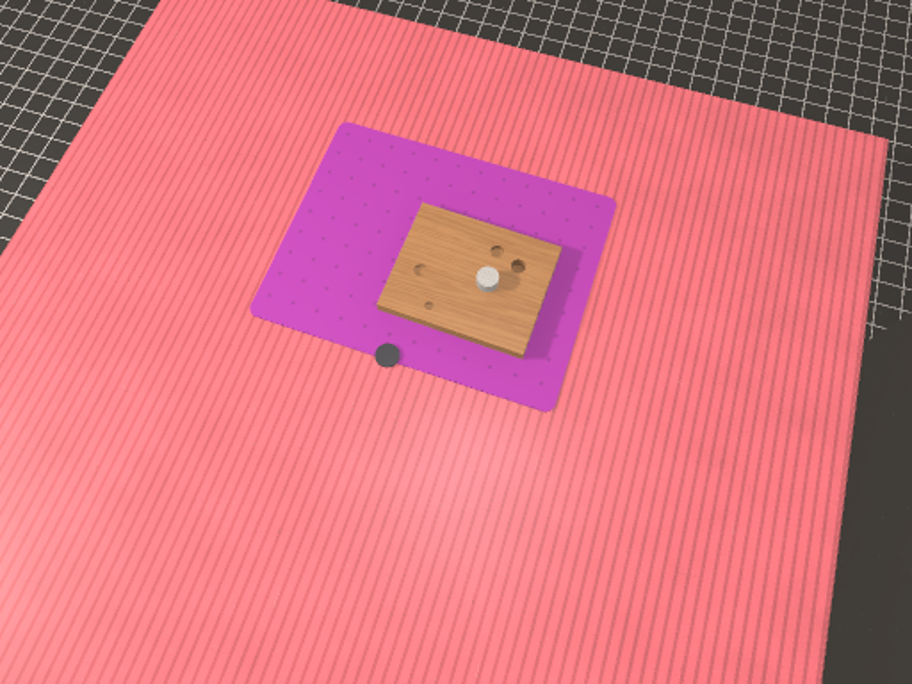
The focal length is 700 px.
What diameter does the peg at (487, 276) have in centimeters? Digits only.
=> 1.8
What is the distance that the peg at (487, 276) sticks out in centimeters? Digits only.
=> 1.0
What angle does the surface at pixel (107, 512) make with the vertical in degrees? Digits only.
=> 90
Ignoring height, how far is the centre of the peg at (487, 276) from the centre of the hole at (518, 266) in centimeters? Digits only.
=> 3.0
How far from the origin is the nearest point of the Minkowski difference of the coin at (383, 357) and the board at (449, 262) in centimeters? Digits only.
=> 2.5
